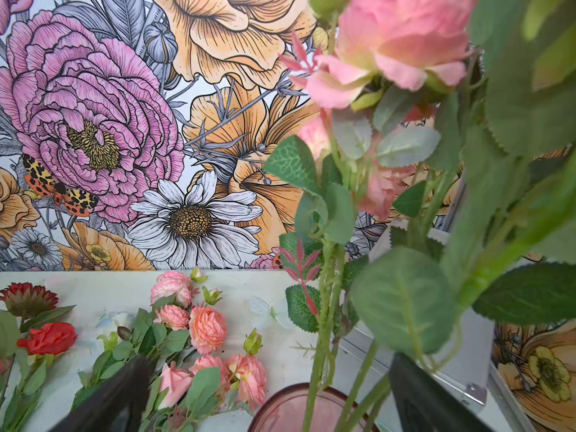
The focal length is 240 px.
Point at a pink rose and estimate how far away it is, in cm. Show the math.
Position in the image: (208, 323)
Opposite edges: (189, 331), (226, 331)
Span in pixels = 226 - 189 = 37 px
Real span ~ 6.1 cm
Distance = focal length * real span / span in pixels = 240 * 6.1 / 37 = 39.6 cm
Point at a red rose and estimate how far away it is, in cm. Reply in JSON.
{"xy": [52, 339], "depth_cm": 42.6}
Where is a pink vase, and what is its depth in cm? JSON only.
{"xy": [280, 416], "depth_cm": 18.0}
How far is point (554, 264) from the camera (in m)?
0.094
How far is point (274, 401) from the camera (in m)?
0.185
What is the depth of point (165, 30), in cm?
36.8
